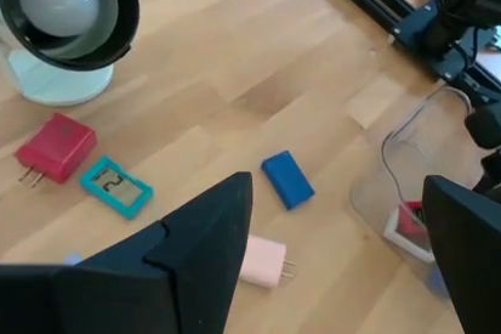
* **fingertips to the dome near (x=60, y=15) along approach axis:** 0.239 meters.
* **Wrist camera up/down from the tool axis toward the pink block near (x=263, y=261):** Down.
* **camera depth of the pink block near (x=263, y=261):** 0.383 meters.
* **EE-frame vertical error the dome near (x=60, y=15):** Up by 0.028 meters.
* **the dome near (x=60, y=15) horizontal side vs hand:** Left.
